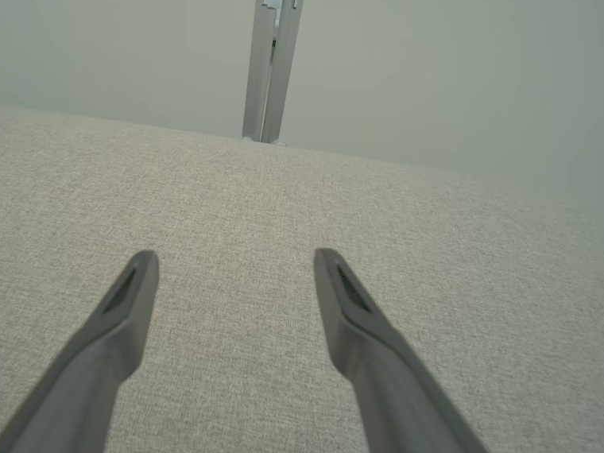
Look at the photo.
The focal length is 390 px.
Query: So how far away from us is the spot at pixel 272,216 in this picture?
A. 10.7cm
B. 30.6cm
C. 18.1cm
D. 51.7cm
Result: B
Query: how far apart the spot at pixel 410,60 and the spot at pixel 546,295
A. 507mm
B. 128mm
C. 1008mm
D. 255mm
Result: A
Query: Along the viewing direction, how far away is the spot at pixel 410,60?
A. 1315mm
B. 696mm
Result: B
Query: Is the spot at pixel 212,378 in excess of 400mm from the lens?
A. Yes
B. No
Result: B
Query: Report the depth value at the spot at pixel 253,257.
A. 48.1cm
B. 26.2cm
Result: B
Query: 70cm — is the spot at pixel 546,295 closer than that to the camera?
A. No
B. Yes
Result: B
